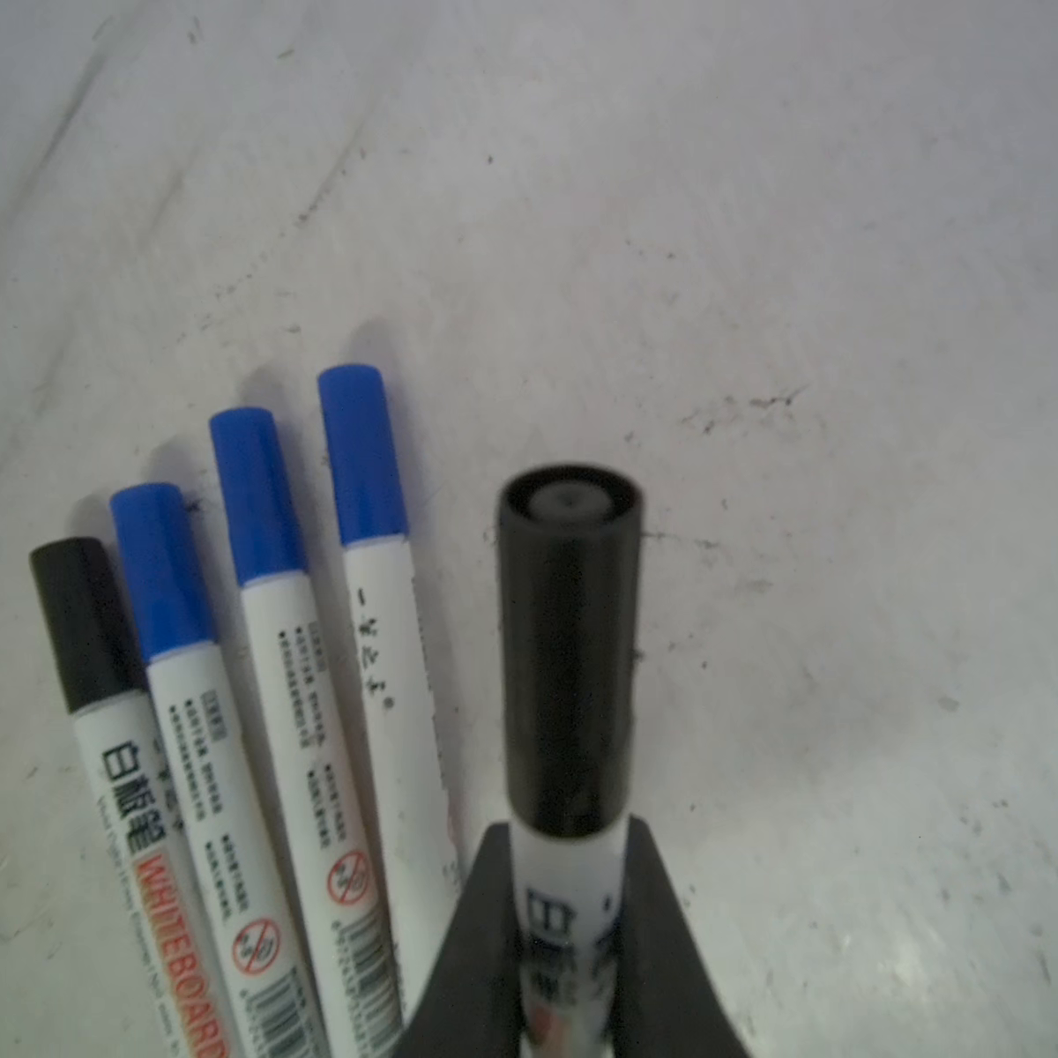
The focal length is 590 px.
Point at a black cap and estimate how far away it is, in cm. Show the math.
Position in the image: (86, 622)
Endpoints: (63, 540), (107, 697)
Size in pixels = sqrt((107 - 63)^2 + (697 - 540)^2) = 163 px
Real size: about 3.3 cm
Depth = focal length * real size / size in pixels = 590 * 3.3 / 163 = 11.9 cm
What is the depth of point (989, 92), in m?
0.119
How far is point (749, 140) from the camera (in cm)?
12.5
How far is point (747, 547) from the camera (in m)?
0.120
